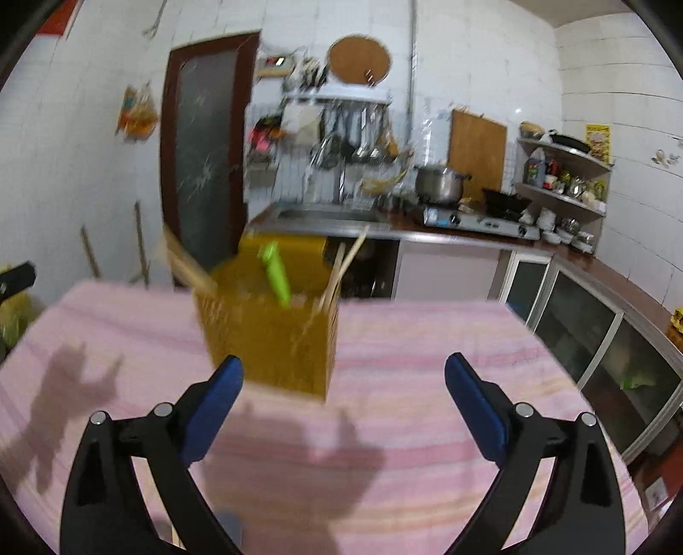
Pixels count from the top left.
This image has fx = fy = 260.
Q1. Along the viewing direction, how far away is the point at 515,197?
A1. About 1102 mm.

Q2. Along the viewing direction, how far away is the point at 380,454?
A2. About 221 mm.

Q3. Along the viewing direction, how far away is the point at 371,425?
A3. About 253 mm.

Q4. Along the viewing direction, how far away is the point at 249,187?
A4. About 1432 mm.

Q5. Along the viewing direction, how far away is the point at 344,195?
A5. About 1417 mm.

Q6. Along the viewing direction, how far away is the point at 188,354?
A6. About 322 mm.

